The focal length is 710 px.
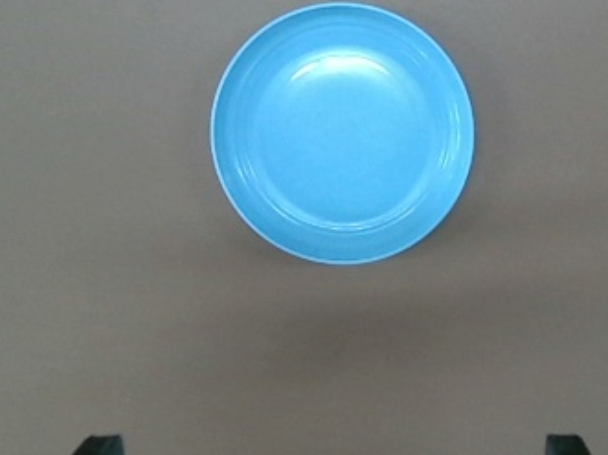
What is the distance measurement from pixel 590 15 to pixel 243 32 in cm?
26.7

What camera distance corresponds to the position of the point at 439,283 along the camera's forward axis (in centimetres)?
57.5

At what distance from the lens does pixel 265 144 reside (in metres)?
0.555

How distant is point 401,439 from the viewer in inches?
23.97

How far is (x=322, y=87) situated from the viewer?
542 millimetres

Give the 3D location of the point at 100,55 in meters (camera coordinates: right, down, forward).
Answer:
(-0.156, -0.133, 0.561)

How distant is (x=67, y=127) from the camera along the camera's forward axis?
0.577 m

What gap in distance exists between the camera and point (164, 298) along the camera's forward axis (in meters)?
0.601

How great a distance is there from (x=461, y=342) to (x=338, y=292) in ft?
0.360

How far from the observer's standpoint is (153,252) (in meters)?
0.593

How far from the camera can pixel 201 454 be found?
629 mm

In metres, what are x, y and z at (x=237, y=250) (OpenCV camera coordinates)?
(-0.052, 0.018, 0.586)

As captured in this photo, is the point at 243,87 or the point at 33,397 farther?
the point at 33,397

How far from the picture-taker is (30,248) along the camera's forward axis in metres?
0.603

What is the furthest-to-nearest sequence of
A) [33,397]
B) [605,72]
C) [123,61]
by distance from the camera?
[33,397], [123,61], [605,72]

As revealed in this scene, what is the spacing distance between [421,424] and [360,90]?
0.932 ft

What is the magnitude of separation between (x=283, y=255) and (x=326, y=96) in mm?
133

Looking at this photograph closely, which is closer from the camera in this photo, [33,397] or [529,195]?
[529,195]

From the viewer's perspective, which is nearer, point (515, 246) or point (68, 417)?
point (515, 246)

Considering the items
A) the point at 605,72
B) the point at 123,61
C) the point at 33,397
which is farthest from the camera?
the point at 33,397

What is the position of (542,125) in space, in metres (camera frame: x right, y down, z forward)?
(0.187, -0.080, 0.539)

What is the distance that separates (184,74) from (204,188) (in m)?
0.090

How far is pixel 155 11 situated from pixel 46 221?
0.622ft
